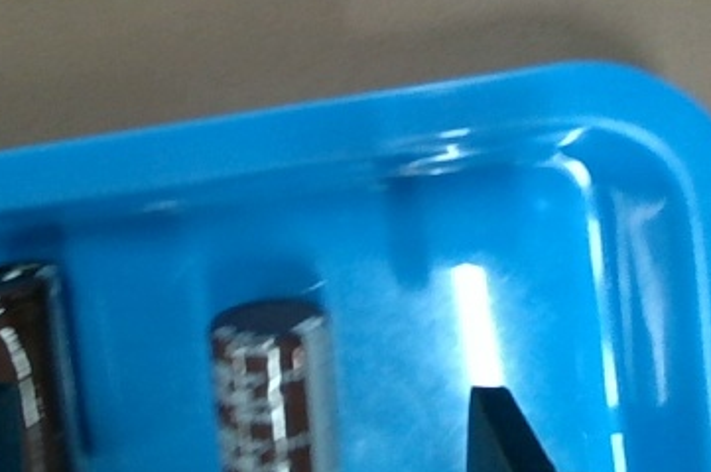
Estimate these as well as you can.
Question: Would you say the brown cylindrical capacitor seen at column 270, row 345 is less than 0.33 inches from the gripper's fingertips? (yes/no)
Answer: no

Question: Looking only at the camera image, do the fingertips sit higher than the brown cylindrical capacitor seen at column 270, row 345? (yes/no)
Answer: no

